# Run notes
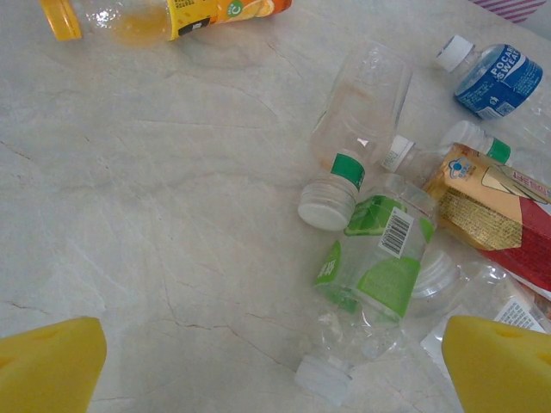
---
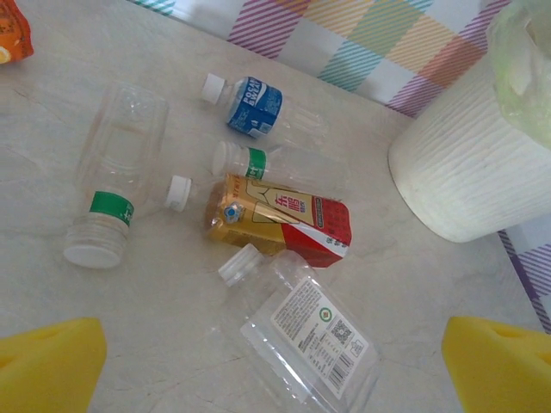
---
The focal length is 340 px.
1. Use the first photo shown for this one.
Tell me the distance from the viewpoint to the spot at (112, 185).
Around 0.248 metres
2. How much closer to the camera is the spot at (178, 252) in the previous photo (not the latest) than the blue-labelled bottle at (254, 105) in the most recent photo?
0.138 metres
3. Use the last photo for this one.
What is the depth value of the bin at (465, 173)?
Around 0.459 metres
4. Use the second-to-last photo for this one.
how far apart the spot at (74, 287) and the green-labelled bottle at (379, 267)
Around 0.200 metres
